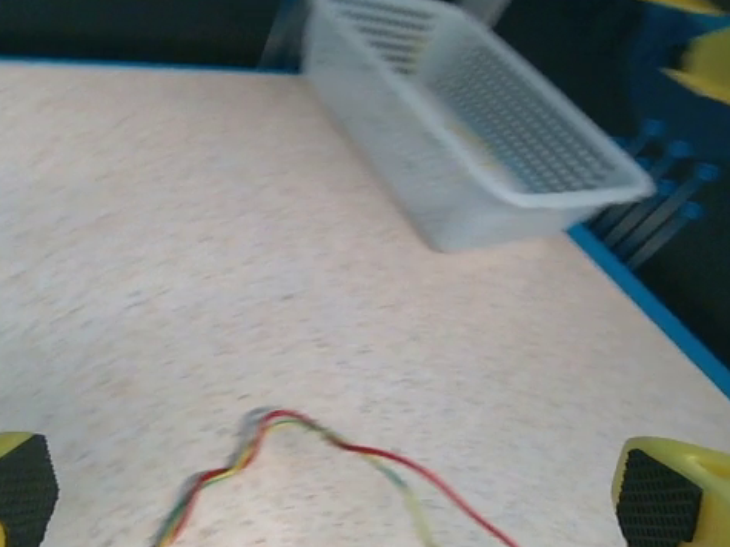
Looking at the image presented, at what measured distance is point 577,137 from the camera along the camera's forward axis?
2.150 ft

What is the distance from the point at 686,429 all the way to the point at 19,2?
26.16 inches

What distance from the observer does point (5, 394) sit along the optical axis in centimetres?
29.2

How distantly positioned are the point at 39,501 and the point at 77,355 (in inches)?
10.21

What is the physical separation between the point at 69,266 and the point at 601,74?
612 millimetres

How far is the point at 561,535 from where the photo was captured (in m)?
0.40

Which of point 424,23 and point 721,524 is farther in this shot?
point 424,23

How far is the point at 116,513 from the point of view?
281 millimetres

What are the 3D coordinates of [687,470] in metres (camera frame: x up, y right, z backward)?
(-0.025, 0.041, -0.081)

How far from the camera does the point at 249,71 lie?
0.66m

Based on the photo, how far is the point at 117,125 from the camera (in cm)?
46.9

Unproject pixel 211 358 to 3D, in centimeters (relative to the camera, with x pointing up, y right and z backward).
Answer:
(-5.2, -9.4, -36.4)

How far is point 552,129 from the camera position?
67.3cm

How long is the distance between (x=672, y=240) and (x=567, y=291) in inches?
6.48

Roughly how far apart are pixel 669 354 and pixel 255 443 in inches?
17.82

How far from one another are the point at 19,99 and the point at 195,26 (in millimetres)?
202

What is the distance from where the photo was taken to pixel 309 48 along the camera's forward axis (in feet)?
2.03

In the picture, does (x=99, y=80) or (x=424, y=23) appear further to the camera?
(x=424, y=23)

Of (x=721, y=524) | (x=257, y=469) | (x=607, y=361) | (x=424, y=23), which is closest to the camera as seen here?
(x=721, y=524)

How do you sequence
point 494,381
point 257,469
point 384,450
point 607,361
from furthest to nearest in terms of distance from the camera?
point 607,361, point 494,381, point 384,450, point 257,469

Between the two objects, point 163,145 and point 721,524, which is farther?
point 163,145

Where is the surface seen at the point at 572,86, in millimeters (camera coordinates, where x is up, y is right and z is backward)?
(225, 248, -726)

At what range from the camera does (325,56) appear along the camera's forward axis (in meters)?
0.60
